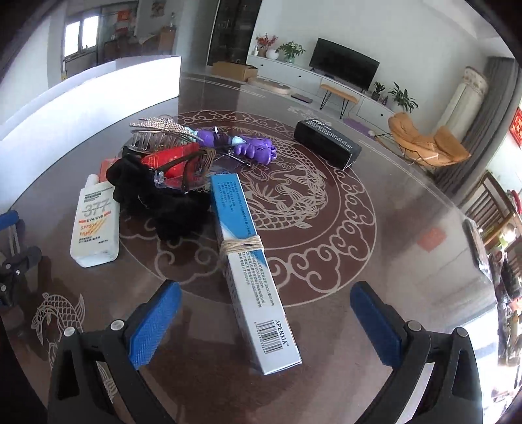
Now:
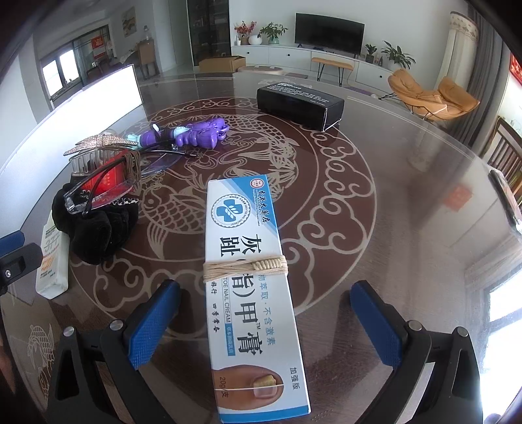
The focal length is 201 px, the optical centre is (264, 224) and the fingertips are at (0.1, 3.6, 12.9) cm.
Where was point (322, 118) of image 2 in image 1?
[346, 161]
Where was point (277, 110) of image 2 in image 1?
[310, 143]
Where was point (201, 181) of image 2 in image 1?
[258, 189]
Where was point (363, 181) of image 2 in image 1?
[368, 214]
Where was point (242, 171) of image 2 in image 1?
[289, 189]
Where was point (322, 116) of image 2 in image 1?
[347, 159]
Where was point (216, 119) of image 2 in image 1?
[267, 139]
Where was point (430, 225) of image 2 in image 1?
[403, 259]
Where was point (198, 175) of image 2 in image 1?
[255, 184]
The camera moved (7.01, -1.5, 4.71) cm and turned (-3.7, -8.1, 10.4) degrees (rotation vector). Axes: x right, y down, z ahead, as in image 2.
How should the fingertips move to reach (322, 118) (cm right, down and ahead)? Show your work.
In image 1: (346, 161)
Lens distortion: significant, but it mostly cancels in the depth
With the camera's turn undone = (346, 161) rotated by (3.7, 8.1, -10.4) degrees = (368, 124)
Parallax in x = 368 - 322 = 46 px
Pixels from centre = 368 - 264 = 104 px
Depth = (focal length · move right - pixels from centre · move ahead) / parallax = (201 · 7.01 - 104 · 4.71) / 46 = (1409.01 - 489.84) / 46 = 919.17 / 46 = 20.0 cm
Right of the camera ≈ 6.6 cm
Down from the camera ≈ -12.0 cm
From the fingertips = (right, down, depth) - fingertips = (6.6, -12.0, 20.0) - (0.1, 3.6, 12.9) = (6.5, -15.6, 7.1) cm
Between the fingers? no
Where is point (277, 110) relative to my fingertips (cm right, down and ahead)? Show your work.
In image 1: (310, 143)
Lens distortion: significant, but it mostly cancels in the depth
With the camera's turn undone = (310, 143) rotated by (3.7, 8.1, -10.4) degrees = (325, 114)
Parallax in x = 325 - 277 = 48 px
Pixels from centre = 325 - 264 = 61 px
Depth = (focal length · move right - pixels from centre · move ahead) / parallax = (201 · 7.01 - 61 · 4.71) / 48 = (1409.01 - 287.31) / 48 = 1121.7 / 48 = 23.4 cm
Right of the camera ≈ 1.6 cm
Down from the camera ≈ -15.0 cm
From the fingertips = (right, down, depth) - fingertips = (1.6, -15.0, 23.4) - (0.1, 3.6, 12.9) = (1.5, -18.6, 10.5) cm
Between the fingers? no
